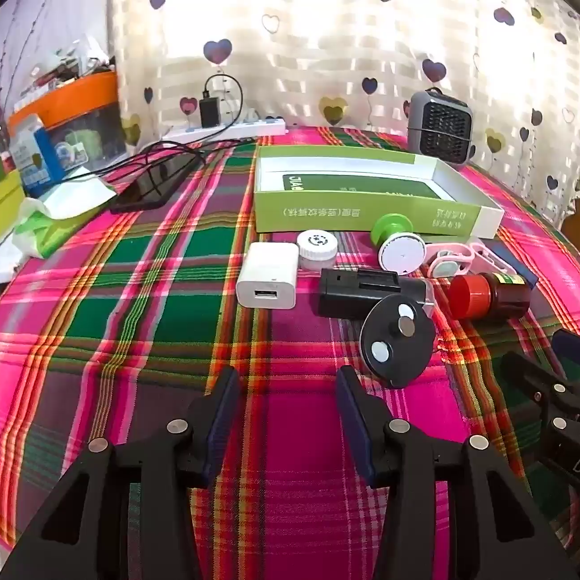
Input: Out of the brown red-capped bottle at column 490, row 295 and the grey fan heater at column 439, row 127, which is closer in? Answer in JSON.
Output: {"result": "brown red-capped bottle"}
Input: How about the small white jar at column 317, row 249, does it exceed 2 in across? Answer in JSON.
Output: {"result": false}
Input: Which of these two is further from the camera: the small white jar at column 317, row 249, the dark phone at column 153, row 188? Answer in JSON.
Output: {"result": "dark phone"}
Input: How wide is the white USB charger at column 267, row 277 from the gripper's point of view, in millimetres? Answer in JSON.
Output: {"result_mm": 31}
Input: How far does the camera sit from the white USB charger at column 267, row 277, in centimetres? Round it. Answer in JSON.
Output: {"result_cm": 15}
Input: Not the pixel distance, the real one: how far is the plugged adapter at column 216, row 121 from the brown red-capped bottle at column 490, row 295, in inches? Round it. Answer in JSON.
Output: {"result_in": 22}
